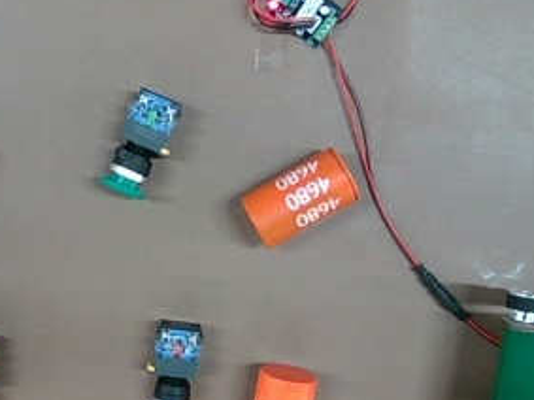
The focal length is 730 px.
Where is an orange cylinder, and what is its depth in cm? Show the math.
Location: (308, 193)
Edges: (254, 223), (348, 171)
Span in pixels = sqrt((348 - 254)^2 + (223 - 171)^2) = 107 px
Physical span: about 7.8 cm
Depth = focal length * physical span / span in pixels = 730 * 7.8 / 107 = 53.2 cm
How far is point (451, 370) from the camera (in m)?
0.597
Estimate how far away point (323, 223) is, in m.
0.579
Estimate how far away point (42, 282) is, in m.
0.587
